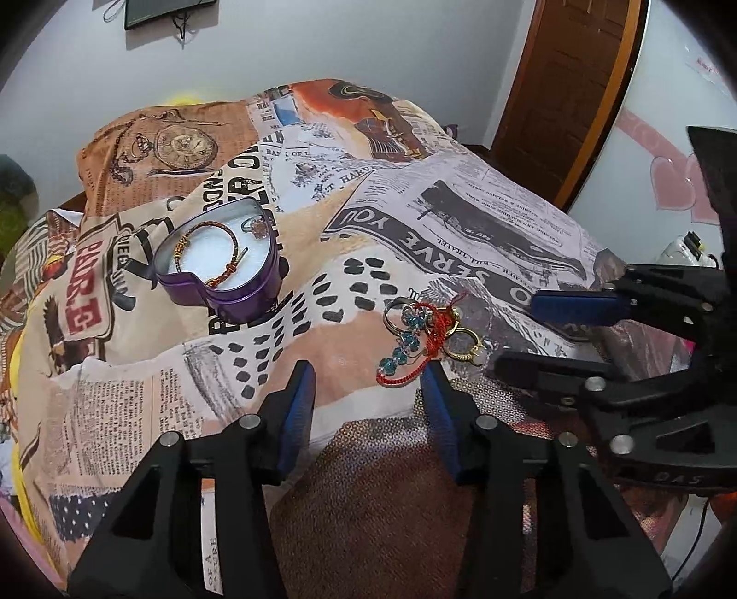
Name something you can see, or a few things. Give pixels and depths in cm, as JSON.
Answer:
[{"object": "bedspread", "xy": [461, 221], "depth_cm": 23.3}, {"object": "purple heart-shaped tin", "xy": [221, 272], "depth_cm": 17.5}]

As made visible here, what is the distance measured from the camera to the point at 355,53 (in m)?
1.002

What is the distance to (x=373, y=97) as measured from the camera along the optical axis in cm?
53.4

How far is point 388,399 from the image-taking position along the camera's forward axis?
112mm

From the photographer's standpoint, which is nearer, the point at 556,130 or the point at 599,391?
the point at 599,391

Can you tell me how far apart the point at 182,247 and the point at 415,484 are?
21.8 centimetres

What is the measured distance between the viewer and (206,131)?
42.5cm

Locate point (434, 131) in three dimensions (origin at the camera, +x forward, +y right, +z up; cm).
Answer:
(48.3, 13.0, 32.8)

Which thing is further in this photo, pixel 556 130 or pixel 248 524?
pixel 556 130

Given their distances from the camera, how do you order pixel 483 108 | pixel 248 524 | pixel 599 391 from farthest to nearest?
pixel 483 108
pixel 599 391
pixel 248 524

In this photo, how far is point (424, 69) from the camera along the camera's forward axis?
47.61 inches

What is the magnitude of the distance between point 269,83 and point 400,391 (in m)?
1.398

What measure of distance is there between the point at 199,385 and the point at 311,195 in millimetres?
200

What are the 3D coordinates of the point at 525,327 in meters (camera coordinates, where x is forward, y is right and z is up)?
(0.140, 0.087, -0.017)

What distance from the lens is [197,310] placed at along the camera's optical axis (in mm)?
181

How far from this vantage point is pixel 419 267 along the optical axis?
175 millimetres

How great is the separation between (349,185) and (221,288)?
15.3 centimetres

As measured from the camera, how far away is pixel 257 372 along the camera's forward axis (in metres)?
0.151
